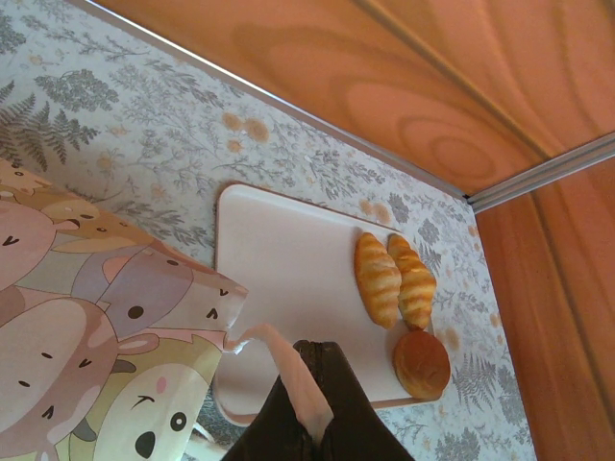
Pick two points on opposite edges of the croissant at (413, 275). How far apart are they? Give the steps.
Physical size ≈ 13.7 cm
Endpoints: (407, 242), (423, 328)
Apparent size = √((423 − 407)² + (328 − 242)²) = 87 px
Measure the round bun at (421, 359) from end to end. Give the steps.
Physical size ≈ 9.1 cm
Endpoints: (421, 330), (421, 398)
Apparent size = 398 − 330 = 68 px
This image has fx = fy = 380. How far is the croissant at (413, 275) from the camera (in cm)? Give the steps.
Depth = focal length × physical size ÷ apparent size = 380 × 13.7 ÷ 87 = 59.8 cm
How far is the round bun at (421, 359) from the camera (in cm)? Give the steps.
Depth = focal length × physical size ÷ apparent size = 380 × 9.1 ÷ 68 = 50.9 cm
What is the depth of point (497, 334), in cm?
75.6
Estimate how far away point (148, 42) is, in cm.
47.3
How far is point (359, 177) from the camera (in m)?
0.65
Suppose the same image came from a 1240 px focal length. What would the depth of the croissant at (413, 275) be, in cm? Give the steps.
Depth = focal length × physical size ÷ apparent size = 1240 × 13.7 ÷ 87 = 195.3 cm
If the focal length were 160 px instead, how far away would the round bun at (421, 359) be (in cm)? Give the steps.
Depth = focal length × physical size ÷ apparent size = 160 × 9.1 ÷ 68 = 21.4 cm
